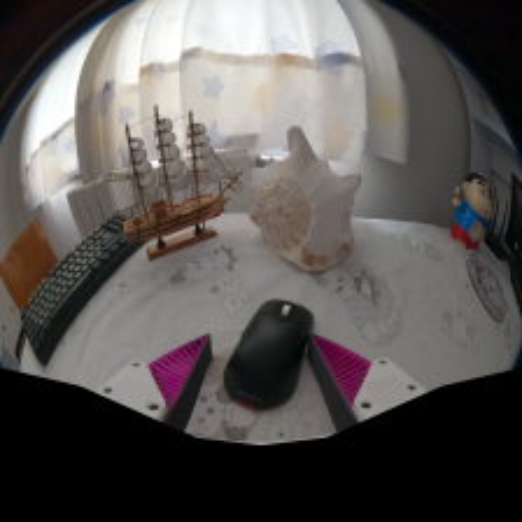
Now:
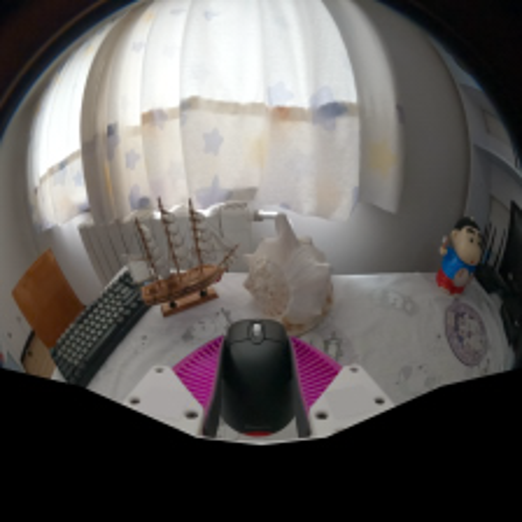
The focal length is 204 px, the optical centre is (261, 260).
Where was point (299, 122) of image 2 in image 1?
[304, 68]
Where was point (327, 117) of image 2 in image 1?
[332, 64]
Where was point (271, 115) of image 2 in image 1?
[275, 61]
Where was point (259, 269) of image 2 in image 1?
[270, 189]
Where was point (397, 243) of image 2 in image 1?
[405, 201]
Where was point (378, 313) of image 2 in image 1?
[405, 254]
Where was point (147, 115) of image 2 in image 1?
[146, 68]
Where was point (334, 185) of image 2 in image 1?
[343, 125]
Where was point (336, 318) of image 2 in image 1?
[362, 255]
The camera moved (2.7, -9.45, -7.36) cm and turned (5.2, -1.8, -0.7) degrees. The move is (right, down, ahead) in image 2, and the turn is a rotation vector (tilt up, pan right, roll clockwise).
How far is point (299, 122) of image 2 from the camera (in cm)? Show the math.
In image 1: (304, 68)
Lens distortion: too large to triangulate
Depth ≈ 43.2 cm
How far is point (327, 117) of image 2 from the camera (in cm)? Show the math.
In image 1: (332, 64)
Lens distortion: too large to triangulate
Depth ≈ 39.1 cm
